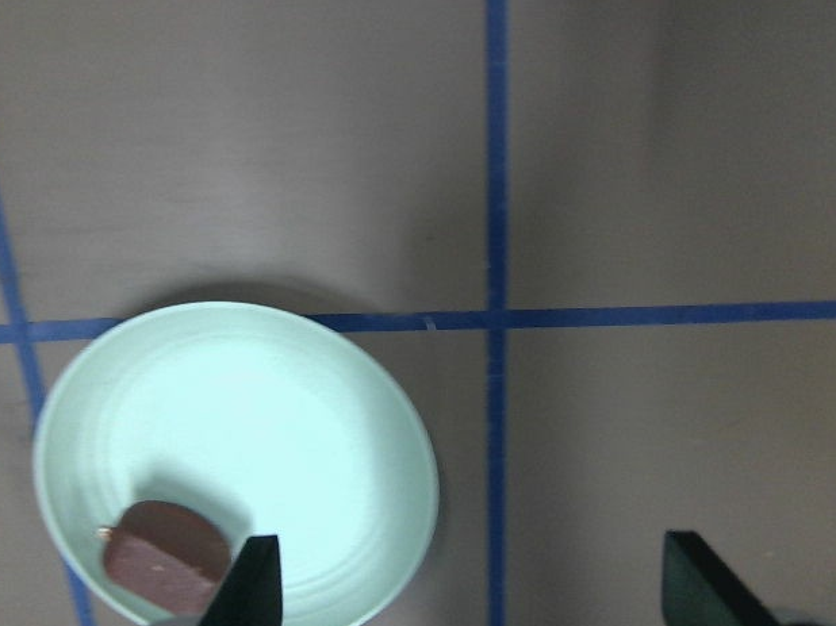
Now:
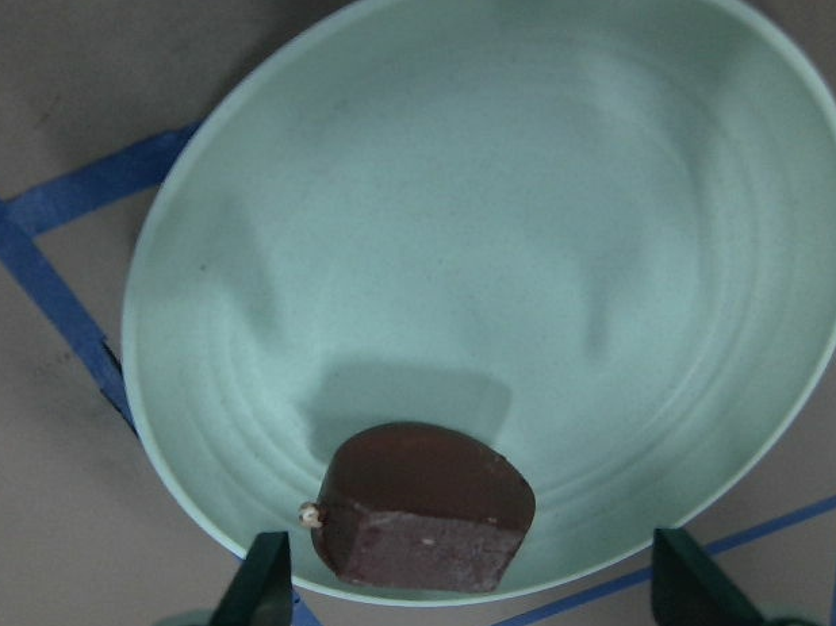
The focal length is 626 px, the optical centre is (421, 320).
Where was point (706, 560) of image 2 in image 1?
on the gripper
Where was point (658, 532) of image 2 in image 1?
on the gripper
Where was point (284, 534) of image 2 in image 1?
on the gripper
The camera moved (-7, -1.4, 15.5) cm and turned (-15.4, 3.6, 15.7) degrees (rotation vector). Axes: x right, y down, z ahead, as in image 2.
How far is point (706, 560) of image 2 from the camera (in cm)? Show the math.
Same point in image 1: it moves with the camera, so can't triangulate
Depth ≈ 12.9 cm
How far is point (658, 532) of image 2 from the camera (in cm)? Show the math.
Same point in image 1: it moves with the camera, so can't triangulate
Depth ≈ 14.5 cm
